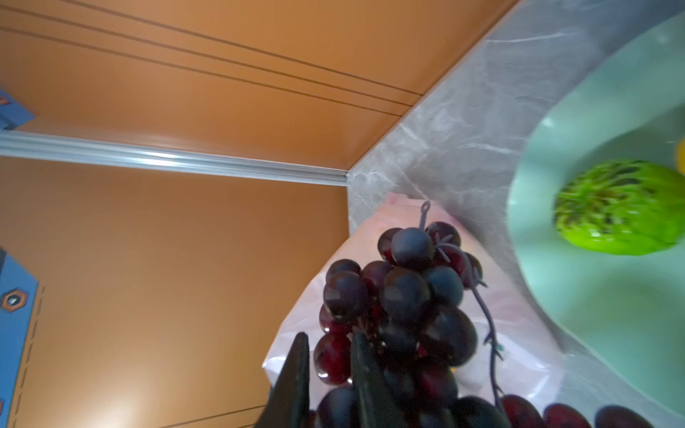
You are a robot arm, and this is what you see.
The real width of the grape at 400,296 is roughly 1.8 centimeters.
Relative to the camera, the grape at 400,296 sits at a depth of 8.8 centimeters.
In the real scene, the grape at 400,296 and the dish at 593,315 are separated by 21.4 centimeters, point to point.
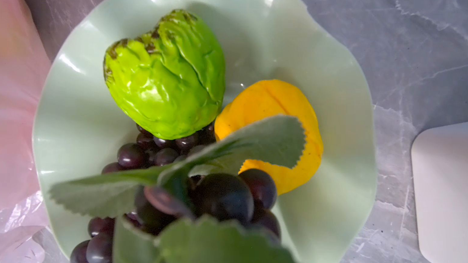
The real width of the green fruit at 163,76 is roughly 6.7 centimeters.
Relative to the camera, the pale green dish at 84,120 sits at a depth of 14.4 centimeters.
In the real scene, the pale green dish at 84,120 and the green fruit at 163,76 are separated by 8.2 centimeters, point to point.
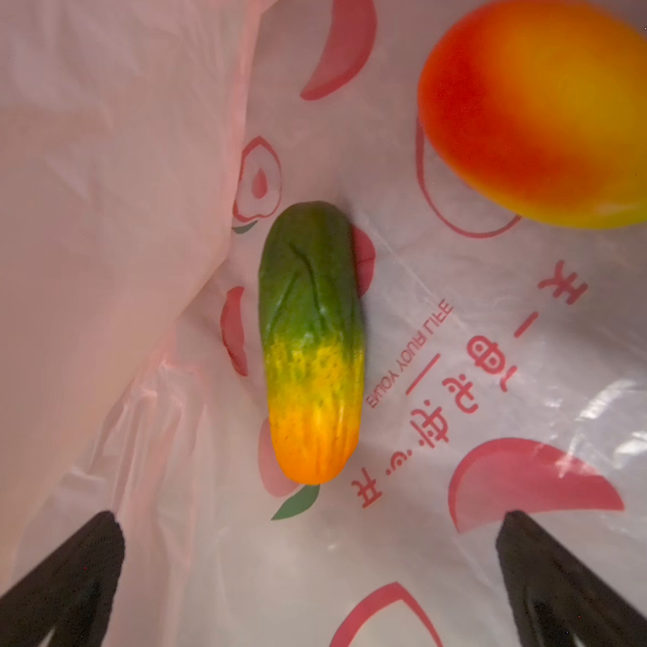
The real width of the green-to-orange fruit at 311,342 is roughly 4.9 centimeters.
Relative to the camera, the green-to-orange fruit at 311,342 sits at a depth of 16.3 centimeters.
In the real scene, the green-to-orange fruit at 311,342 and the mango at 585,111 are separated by 11.7 centimeters, point to point.
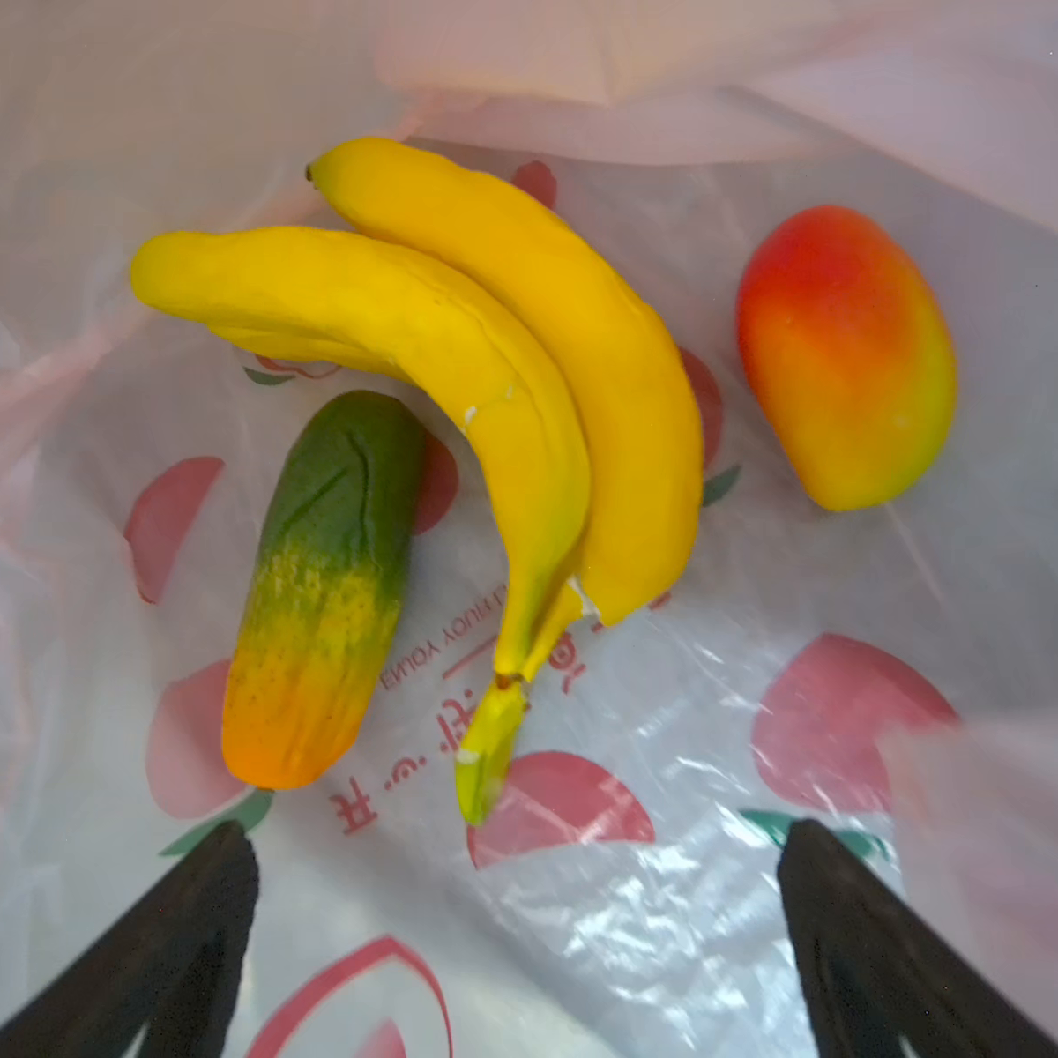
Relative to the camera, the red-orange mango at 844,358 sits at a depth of 16.0 centimeters.
